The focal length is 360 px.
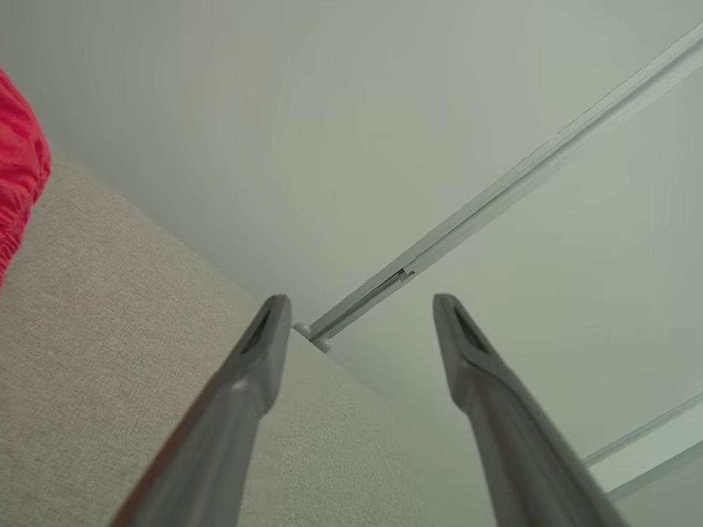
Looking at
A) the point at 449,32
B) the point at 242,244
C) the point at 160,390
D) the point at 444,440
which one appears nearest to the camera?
the point at 160,390

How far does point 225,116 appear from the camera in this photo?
2.041ft

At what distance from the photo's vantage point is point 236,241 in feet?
2.37

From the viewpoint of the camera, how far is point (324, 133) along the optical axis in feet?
2.12

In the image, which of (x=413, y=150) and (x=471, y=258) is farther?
(x=471, y=258)

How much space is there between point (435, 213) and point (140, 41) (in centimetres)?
57.5

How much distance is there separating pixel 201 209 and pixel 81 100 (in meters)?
0.24

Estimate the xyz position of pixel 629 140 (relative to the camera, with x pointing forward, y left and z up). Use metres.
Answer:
(0.697, -0.567, 0.252)

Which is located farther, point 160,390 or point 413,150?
point 413,150

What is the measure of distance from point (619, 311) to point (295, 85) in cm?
94.0

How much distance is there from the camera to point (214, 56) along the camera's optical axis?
0.58 metres

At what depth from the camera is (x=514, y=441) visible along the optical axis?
6.0 cm

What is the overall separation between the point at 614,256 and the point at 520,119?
0.42 meters

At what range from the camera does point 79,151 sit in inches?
24.47

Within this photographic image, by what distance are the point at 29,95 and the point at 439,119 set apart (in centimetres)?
67.5

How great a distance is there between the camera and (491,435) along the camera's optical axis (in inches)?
2.55

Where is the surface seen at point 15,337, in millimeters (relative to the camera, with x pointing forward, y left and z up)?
(205, 192, -42)

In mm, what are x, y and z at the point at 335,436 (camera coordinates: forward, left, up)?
(381, 17, -187)

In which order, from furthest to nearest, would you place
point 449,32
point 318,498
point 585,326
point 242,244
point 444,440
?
point 444,440, point 585,326, point 242,244, point 449,32, point 318,498

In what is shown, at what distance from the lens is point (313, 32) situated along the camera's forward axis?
577 millimetres

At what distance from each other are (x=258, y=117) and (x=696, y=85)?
33.40 inches

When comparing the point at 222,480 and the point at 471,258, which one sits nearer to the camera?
the point at 222,480

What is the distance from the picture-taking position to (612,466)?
1.00 meters
